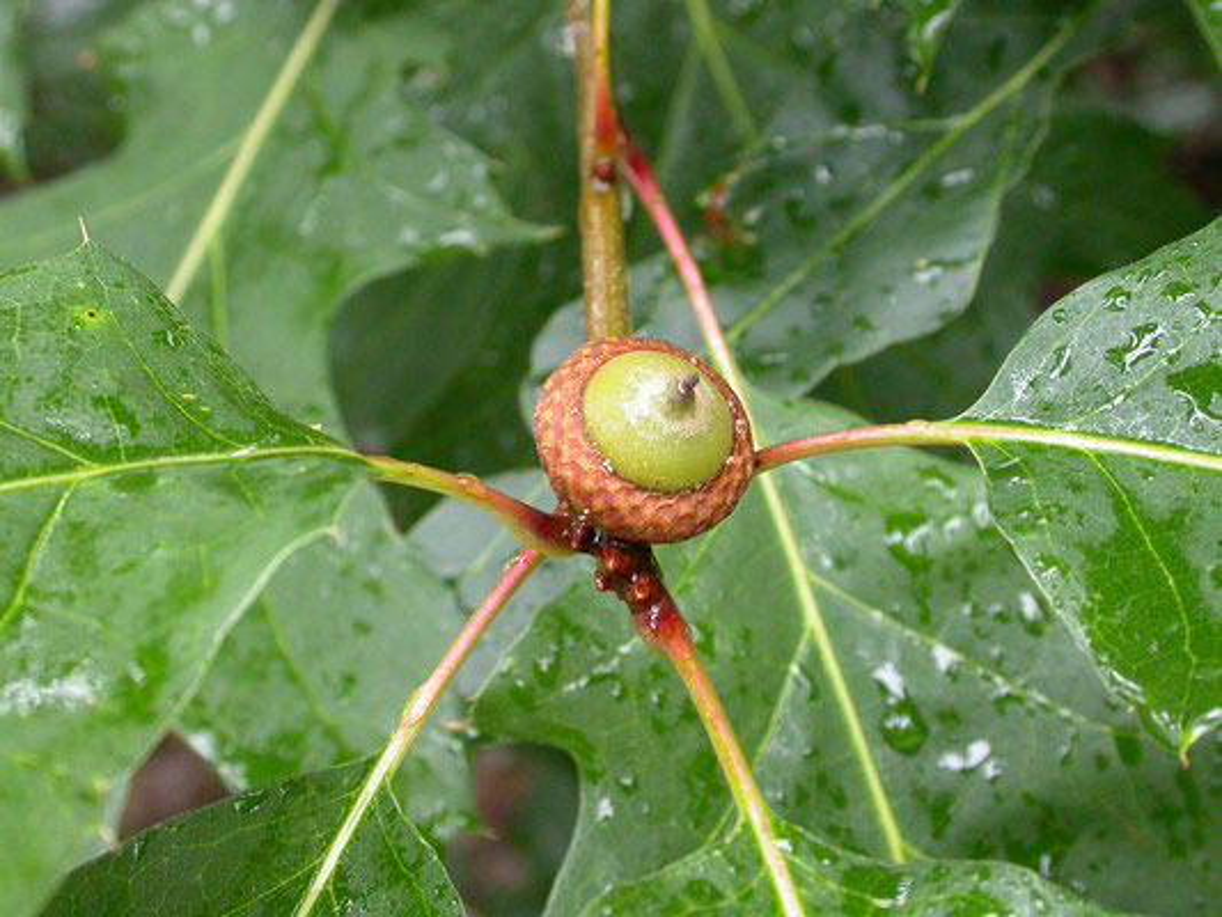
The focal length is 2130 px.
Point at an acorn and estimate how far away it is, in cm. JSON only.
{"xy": [643, 441], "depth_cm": 16.9}
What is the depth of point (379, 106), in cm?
24.4
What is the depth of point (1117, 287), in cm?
17.3
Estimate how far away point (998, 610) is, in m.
0.196
